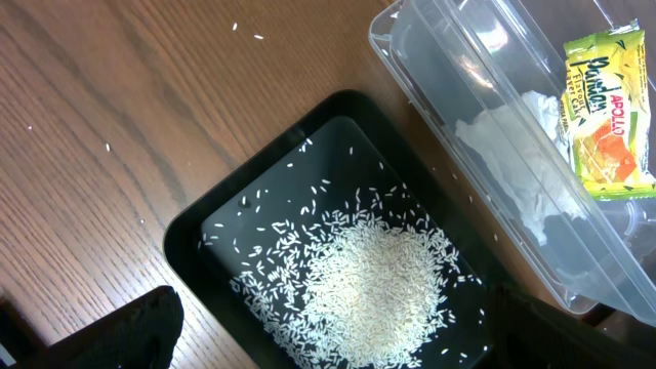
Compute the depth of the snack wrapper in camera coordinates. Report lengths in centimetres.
approximately 25.4 cm
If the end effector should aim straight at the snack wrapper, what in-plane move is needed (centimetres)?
right: 21.2 cm / up: 1.9 cm
